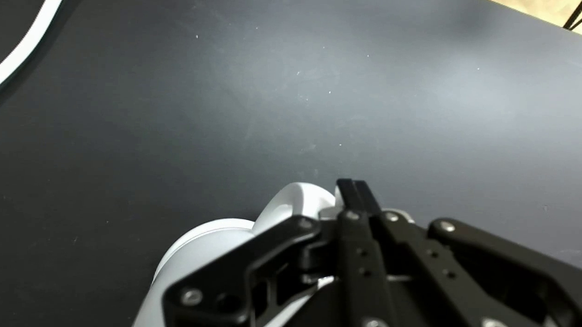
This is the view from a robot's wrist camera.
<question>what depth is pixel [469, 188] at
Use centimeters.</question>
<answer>37.7</answer>
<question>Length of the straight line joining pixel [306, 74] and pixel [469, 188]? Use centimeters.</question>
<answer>22.2</answer>
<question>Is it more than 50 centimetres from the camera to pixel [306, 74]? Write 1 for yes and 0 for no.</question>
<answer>0</answer>
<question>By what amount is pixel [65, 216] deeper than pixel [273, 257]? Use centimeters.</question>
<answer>18.7</answer>
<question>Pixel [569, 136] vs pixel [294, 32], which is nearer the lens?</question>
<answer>pixel [294, 32]</answer>
